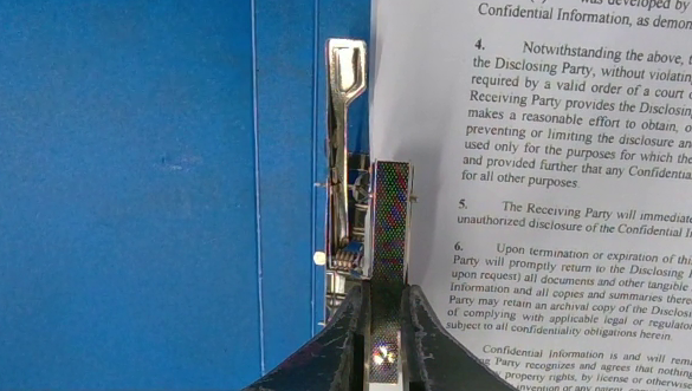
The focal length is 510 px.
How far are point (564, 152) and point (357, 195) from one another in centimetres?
5.9

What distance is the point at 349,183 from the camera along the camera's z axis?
14.8 cm

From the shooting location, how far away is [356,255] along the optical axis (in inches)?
6.09

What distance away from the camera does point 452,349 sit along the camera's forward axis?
0.093 m

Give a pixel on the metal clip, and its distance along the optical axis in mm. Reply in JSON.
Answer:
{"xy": [346, 162], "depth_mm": 144}

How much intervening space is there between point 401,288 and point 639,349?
7.9 cm

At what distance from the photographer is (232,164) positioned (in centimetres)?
16.6

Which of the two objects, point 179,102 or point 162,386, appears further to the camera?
point 162,386

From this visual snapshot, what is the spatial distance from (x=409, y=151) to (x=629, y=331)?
0.285 feet

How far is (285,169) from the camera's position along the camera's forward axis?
0.162 m

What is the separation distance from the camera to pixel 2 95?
0.579 feet

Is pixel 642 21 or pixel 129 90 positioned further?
pixel 129 90

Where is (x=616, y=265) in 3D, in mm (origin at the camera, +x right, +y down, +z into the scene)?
(78, 20, 139)

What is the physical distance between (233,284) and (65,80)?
8.2cm

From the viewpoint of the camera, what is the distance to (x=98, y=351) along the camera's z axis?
0.663 feet

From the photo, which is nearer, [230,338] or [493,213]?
[493,213]

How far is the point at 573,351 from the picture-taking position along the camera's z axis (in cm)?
15.1

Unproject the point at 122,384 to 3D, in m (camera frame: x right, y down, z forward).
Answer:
(-0.086, 0.074, 0.204)
